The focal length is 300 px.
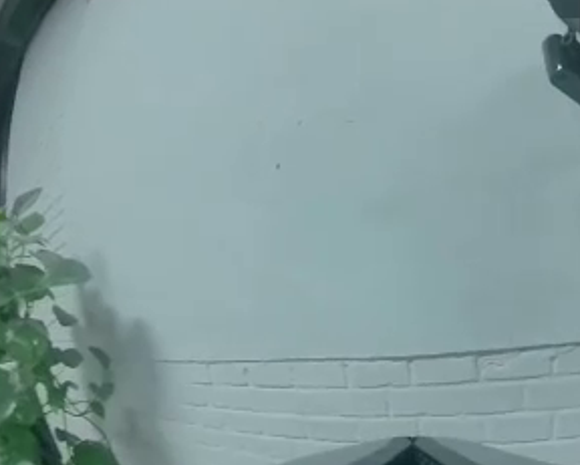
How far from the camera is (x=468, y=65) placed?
405 mm

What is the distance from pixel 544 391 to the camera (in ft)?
0.996

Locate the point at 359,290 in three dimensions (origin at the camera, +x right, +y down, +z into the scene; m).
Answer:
(0.109, 0.094, 0.489)

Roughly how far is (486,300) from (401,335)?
0.487 ft

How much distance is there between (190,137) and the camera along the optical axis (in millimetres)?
744

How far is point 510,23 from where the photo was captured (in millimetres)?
368

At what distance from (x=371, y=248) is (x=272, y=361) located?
31.0cm

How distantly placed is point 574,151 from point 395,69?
1.027 feet

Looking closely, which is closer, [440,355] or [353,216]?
[440,355]

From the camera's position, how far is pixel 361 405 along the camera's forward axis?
0.486 meters

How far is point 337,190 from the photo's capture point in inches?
20.44

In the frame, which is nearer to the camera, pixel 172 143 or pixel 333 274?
pixel 333 274

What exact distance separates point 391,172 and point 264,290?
1.053 feet

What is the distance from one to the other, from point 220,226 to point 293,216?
0.181 metres

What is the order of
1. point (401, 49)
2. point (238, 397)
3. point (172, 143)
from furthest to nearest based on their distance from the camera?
point (172, 143), point (238, 397), point (401, 49)

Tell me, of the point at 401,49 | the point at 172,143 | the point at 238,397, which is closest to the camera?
the point at 401,49

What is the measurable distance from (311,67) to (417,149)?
0.875 ft

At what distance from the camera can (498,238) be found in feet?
1.196

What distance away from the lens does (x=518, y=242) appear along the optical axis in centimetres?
34.7

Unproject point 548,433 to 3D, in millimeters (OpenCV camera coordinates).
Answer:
(385, 319, 289)

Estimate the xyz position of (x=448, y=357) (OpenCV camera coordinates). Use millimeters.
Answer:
(235, 194, 400)

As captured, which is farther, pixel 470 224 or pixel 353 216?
pixel 353 216

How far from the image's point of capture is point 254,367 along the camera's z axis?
0.626m
